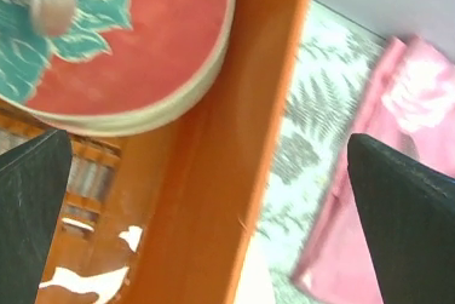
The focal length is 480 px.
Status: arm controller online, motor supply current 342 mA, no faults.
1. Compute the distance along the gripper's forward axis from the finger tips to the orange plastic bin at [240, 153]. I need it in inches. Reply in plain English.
Looks like 3.8 inches.
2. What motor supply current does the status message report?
The motor supply current is 342 mA.
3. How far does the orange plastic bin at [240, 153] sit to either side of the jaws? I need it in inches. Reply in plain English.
0.8 inches to the right, approximately.
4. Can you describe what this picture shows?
A gripper's two dark jaws are open above an orange bin with a round red lid with teal leaves at its upper left, beside a pink cloth on a pale leaf-patterned surface.
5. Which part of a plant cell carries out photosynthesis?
The chloroplast.
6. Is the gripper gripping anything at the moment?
No, the gripper's jaws are open and not holding anything.
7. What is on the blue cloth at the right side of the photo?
The cloth is pink, with a pale floral pattern.
